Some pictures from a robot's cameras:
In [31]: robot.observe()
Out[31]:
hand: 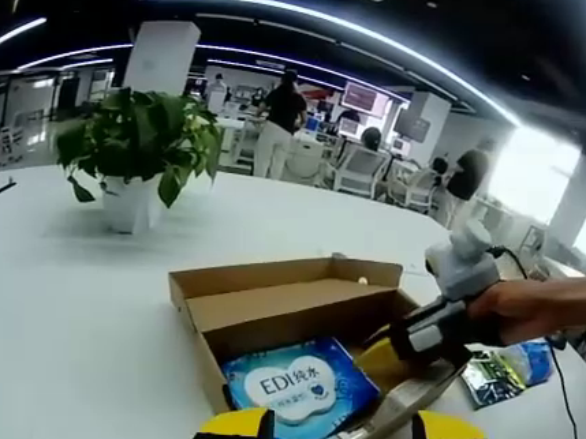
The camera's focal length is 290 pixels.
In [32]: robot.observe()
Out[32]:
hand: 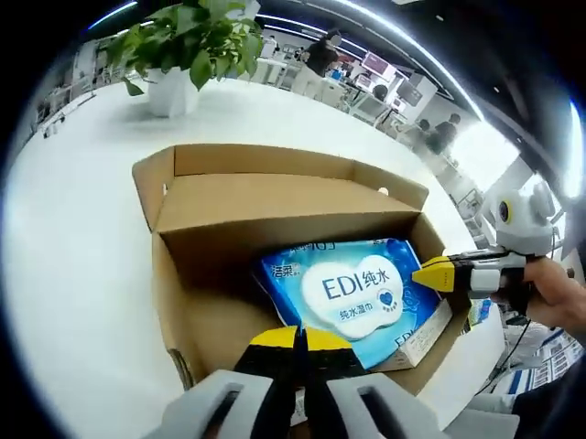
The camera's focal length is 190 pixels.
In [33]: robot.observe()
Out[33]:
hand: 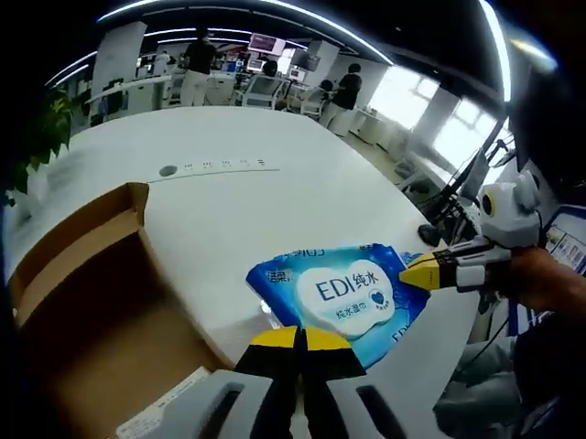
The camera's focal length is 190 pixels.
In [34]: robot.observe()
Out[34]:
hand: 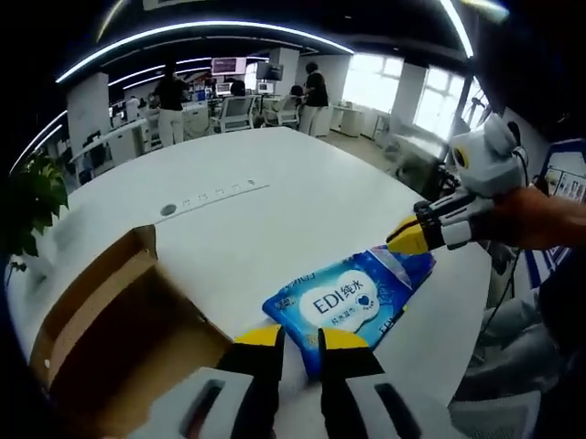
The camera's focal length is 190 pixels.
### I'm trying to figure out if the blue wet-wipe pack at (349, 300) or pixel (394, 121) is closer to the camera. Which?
the blue wet-wipe pack at (349, 300)

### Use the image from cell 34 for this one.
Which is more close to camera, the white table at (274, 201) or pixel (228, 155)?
the white table at (274, 201)

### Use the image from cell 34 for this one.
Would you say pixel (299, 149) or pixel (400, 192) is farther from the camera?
pixel (299, 149)

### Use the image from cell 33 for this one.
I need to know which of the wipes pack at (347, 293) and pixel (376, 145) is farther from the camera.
pixel (376, 145)

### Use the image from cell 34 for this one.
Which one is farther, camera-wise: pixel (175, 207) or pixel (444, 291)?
pixel (175, 207)

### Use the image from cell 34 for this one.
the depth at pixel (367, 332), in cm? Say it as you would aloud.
twenty centimetres

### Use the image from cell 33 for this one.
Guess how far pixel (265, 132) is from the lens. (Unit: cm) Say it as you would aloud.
fifty-five centimetres

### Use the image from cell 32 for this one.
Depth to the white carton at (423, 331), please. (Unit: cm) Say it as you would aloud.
fourteen centimetres

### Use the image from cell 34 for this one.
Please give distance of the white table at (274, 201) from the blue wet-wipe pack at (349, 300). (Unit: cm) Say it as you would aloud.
twenty-seven centimetres

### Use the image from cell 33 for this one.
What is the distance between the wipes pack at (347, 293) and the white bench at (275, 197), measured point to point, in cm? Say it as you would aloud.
twenty-five centimetres

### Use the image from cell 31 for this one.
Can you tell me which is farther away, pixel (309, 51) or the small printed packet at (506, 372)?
pixel (309, 51)

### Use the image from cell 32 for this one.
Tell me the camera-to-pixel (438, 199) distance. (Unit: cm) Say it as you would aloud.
sixty-four centimetres

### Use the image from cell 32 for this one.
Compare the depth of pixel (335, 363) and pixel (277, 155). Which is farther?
pixel (277, 155)

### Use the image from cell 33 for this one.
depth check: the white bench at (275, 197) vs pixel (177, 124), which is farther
pixel (177, 124)

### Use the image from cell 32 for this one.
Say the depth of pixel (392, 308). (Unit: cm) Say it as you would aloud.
sixteen centimetres

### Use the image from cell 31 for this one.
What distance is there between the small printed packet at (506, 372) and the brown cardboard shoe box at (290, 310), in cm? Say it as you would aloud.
forty-three centimetres

